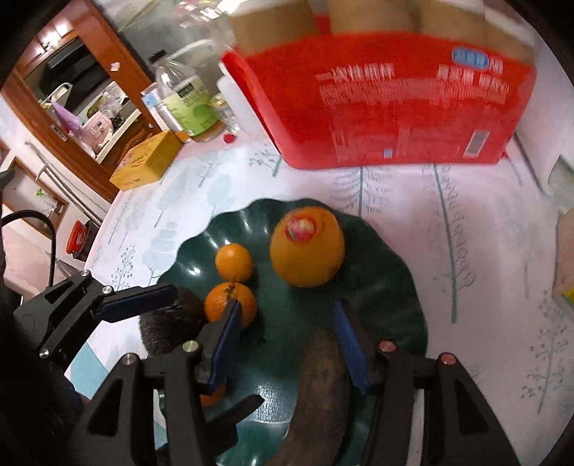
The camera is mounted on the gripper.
Is the spot at (x=380, y=377) less than 10cm from the camera? Reply YES or NO.
YES
Is the spot at (x=360, y=111) less than 30cm from the camera? Reply YES or NO.
YES
Is the spot at (x=299, y=239) less than 20cm from the camera? Reply YES or NO.
YES
Is the spot at (x=253, y=353) less than 10cm from the camera? Reply YES or NO.
NO
Is the spot at (x=233, y=139) less than 15cm from the camera? Reply YES or NO.
NO
